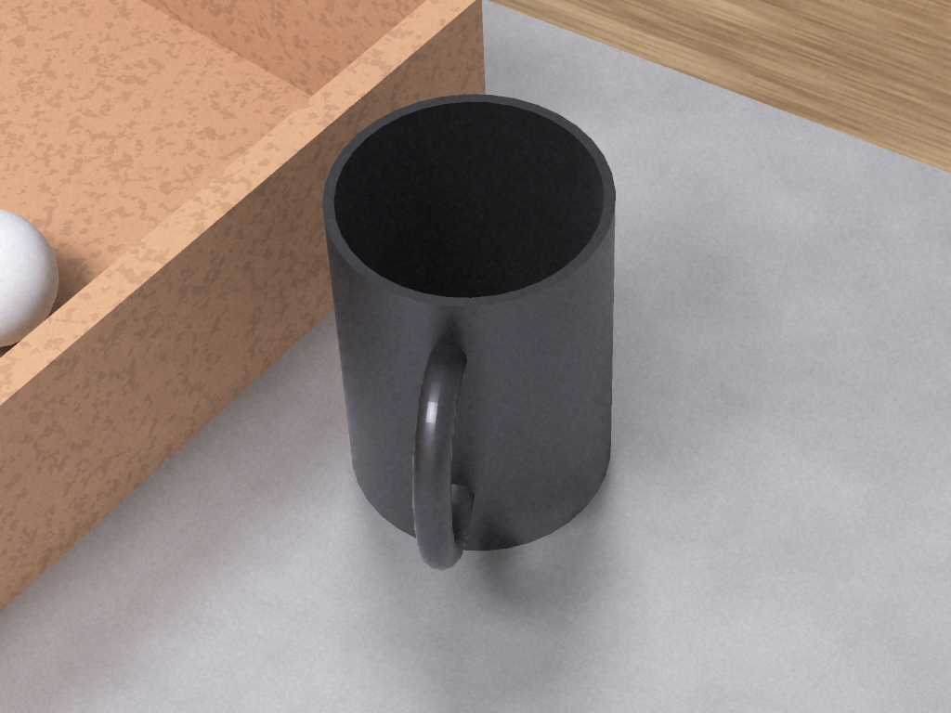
**Range to the point at (x=475, y=206)?
A: 69.3 centimetres B: 134.8 centimetres**
A

**How far from the camera would you say the mug seen at (x=475, y=358) is?
A: 63.0 centimetres B: 138.3 centimetres**
A

**How far would I have to move to get from the mug seen at (x=475, y=358) to the point at (x=186, y=617) in a straight line?
A: 23.4 centimetres B: 12.2 centimetres C: 6.4 centimetres D: 3.3 centimetres**
B

**Camera-wise, the point at (x=372, y=256) or the point at (x=58, y=176), which is closer?
A: the point at (x=372, y=256) B: the point at (x=58, y=176)**
A

